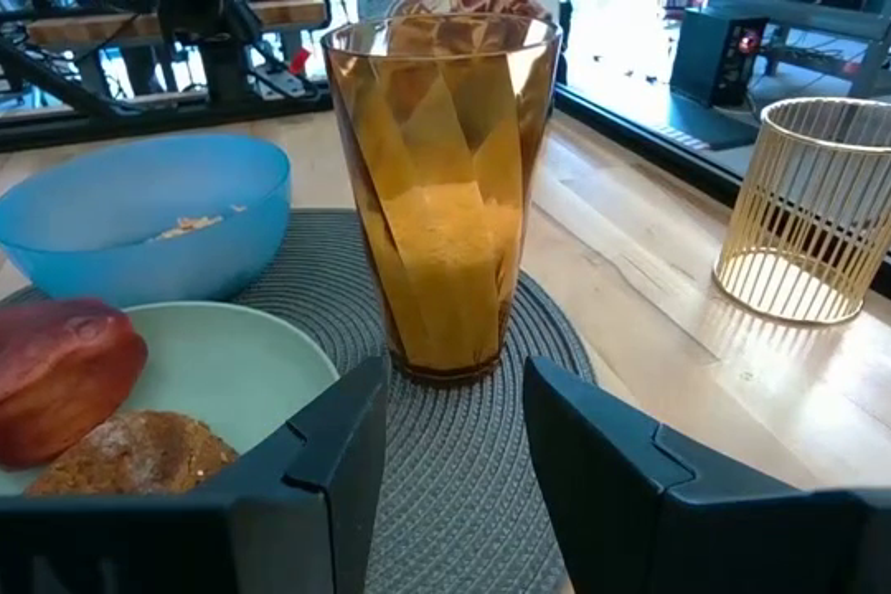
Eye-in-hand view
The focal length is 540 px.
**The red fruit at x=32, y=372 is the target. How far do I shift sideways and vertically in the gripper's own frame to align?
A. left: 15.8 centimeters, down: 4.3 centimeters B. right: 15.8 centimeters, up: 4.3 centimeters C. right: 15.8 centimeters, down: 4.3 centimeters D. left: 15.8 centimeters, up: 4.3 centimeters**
A

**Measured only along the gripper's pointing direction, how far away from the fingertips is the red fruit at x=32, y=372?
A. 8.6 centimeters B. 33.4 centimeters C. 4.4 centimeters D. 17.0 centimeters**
A

